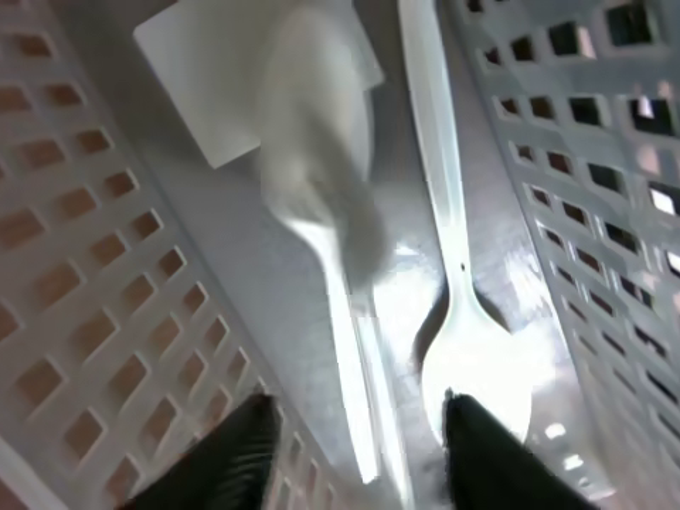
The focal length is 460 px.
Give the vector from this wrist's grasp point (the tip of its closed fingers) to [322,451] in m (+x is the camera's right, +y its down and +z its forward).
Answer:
(-0.009, 0.045, 0.090)

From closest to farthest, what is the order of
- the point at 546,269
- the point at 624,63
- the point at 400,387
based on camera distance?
the point at 624,63, the point at 546,269, the point at 400,387

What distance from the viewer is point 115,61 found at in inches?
5.38

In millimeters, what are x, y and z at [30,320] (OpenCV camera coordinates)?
(-60, 13, 91)

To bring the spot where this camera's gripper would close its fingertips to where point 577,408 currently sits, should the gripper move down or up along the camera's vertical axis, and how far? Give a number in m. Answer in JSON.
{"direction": "down", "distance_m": 0.026}

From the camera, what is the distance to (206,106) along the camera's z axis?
0.141 metres

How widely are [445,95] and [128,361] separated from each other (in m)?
0.113

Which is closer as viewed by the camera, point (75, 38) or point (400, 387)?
point (75, 38)

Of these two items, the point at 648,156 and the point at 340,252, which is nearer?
the point at 648,156

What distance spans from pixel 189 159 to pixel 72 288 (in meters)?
0.058

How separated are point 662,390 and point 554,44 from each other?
0.266ft

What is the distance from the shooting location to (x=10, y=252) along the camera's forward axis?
0.092 metres

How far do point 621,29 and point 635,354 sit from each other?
0.080 m

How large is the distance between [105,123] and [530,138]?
0.394 ft

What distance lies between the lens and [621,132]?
0.076m

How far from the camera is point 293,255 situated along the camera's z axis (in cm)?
15.7

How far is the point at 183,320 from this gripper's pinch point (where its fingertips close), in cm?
6.4

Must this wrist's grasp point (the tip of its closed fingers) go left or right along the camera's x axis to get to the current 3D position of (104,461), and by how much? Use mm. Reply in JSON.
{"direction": "left", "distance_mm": 49}

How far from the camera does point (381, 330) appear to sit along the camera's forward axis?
166 millimetres

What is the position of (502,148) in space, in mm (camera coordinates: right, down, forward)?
(50, -33, 141)

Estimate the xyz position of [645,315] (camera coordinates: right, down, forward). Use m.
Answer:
(0.065, 0.013, 0.096)

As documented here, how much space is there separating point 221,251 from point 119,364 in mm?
57

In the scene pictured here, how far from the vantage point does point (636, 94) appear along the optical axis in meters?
0.067

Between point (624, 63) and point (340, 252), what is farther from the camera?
point (340, 252)

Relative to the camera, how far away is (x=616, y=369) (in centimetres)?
12.9

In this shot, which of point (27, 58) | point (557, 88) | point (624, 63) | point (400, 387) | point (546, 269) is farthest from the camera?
point (400, 387)

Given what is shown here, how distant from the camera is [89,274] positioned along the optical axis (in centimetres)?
10.9
